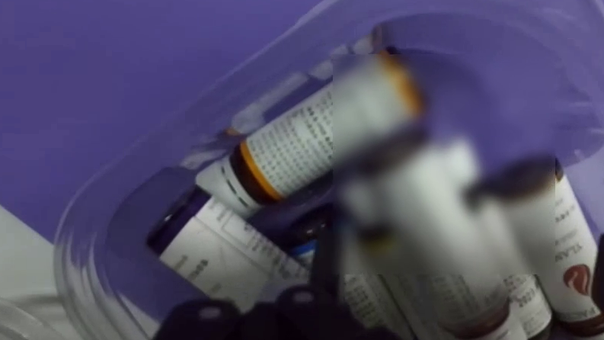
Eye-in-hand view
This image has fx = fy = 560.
Seen from the camera, pixel (480, 113) lies at a depth of eight inches.
A string stretched from pixel (110, 227) to pixel (198, 142) would measure two inches.
Pixel (148, 30) sits eight inches from the camera.
A straight line from pixel (480, 113) to pixel (114, 190) would be five inches long.
Looking through the camera, pixel (114, 190) is about eight inches away.
Pixel (198, 142) appears at a camera distance of eight inches.
